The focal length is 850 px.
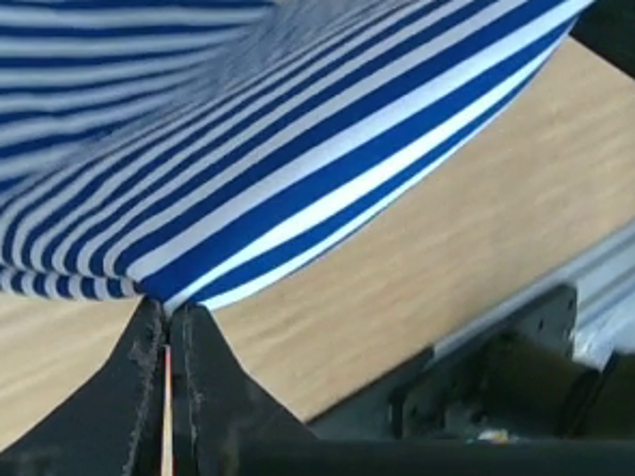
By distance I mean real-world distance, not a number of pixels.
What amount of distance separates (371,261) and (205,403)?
0.385m

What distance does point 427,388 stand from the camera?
0.531 metres

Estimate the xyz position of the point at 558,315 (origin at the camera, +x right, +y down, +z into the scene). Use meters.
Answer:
(0.168, 0.054, 0.635)

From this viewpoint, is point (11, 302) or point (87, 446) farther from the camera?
point (11, 302)

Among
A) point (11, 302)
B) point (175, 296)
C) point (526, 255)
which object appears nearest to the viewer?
point (175, 296)

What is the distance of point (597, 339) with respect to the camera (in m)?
0.709

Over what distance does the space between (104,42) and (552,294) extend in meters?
0.435

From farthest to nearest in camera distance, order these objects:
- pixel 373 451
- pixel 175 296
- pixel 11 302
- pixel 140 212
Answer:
1. pixel 11 302
2. pixel 140 212
3. pixel 175 296
4. pixel 373 451

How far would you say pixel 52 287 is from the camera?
0.169m

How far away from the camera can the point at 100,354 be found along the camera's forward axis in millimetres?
353

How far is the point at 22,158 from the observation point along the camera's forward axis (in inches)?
9.31

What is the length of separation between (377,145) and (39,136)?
0.119 meters

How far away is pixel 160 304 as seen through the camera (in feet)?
0.438

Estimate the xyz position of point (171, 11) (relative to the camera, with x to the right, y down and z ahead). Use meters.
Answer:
(-0.053, -0.081, 0.298)

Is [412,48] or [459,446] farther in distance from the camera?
[412,48]

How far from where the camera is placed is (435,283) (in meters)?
0.528

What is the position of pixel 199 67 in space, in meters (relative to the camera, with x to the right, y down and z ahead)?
(-0.042, -0.060, 0.291)

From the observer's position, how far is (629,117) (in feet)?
2.166

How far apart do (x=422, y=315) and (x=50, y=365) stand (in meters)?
0.257

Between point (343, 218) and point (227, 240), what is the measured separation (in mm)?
27

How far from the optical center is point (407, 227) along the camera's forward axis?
49.1 cm

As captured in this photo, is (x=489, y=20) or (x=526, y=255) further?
(x=526, y=255)

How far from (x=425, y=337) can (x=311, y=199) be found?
38.4 cm
